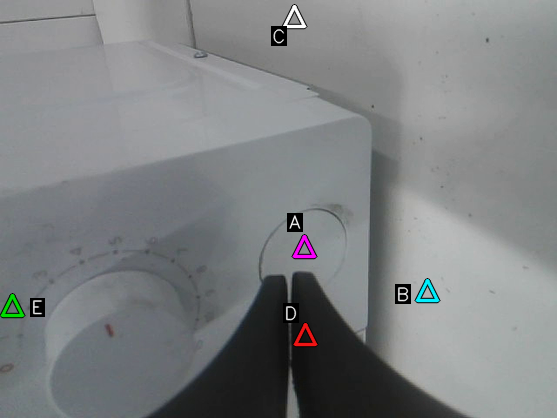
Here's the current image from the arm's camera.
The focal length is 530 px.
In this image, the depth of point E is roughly 12.2 cm.
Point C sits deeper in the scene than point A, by 5.8 cm.
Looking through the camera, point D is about 9.5 cm away.
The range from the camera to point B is 18.1 cm.
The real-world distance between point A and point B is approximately 5.0 cm.
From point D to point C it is 16.1 cm.
